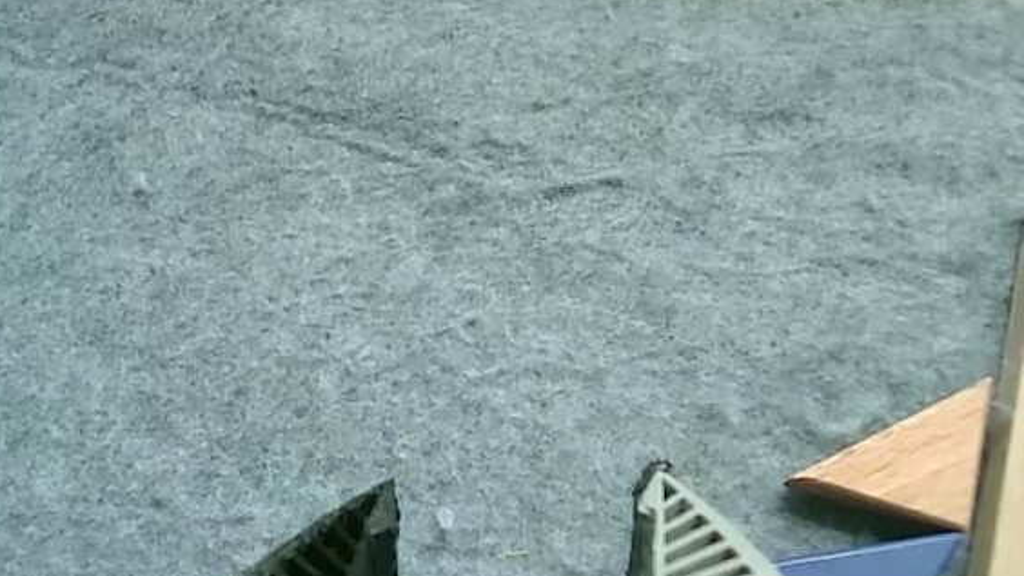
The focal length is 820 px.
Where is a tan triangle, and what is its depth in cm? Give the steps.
Pixel: (917, 471)
Edges: (887, 429), (935, 523)
Span in the image = sqrt((935 - 887)**2 + (523 - 429)**2) = 106 px
Real span ~ 2.1 cm
Depth = focal length * real span / span in the image = 820 * 2.1 / 106 = 16.2 cm
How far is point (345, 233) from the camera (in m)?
0.21
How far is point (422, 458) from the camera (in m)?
0.19
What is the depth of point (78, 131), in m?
0.23
